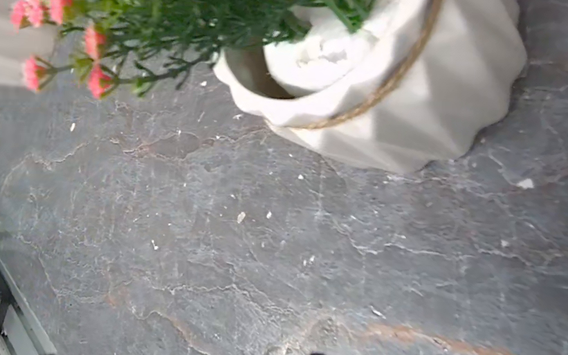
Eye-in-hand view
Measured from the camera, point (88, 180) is 0.366 m away.
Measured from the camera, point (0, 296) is 0.413 m away.
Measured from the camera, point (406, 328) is 0.202 m away.
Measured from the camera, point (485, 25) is 0.156 m away.
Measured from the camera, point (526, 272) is 0.182 m away.
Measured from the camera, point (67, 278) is 0.359 m away.
